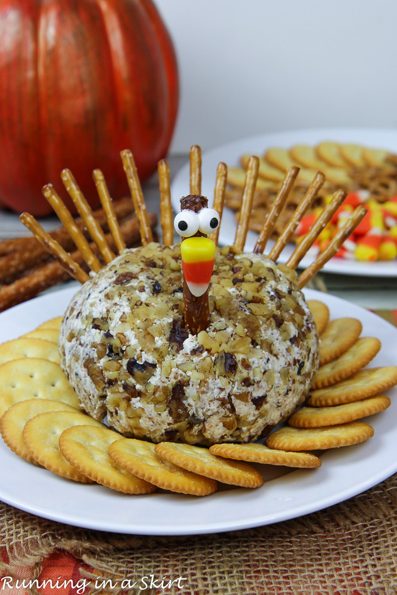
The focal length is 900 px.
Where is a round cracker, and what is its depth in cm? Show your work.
Location: (266, 456)
Endpoints: (209, 447), (320, 462)
Size in the image = sqrt((320 - 209)^2 + (462 - 447)^2) = 112 px
Real size ≈ 4.5 cm
Depth = focal length * real size / size in the image = 900 * 4.5 / 112 = 36.2 cm
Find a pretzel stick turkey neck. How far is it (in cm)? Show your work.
Location: (190, 300)
Endpoints: (193, 194), (196, 333)
Size in the image = sqrt((196 - 193)^2 + (333 - 194)^2) = 139 px
Real size ≈ 5.8 cm
Depth = focal length * real size / size in the image = 900 * 5.8 / 139 = 37.6 cm
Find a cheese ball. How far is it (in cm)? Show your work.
Location: (184, 365)
Endpoints: (59, 344), (316, 353)
Size in the image = sqrt((316 - 59)^2 + (353 - 344)^2) = 257 px
Real size ≈ 11.3 cm
Depth = focal length * real size / size in the image = 900 * 11.3 / 257 = 39.6 cm
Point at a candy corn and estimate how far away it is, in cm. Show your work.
Location: (197, 263)
Endpoints: (197, 237), (197, 297)
Size in the image = 297 - 237 = 60 px
Real size ≈ 2.4 cm
Depth = focal length * real size / size in the image = 900 * 2.4 / 60 = 36.0 cm
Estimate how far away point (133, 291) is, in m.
0.405
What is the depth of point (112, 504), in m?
0.356
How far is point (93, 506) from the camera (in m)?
0.353
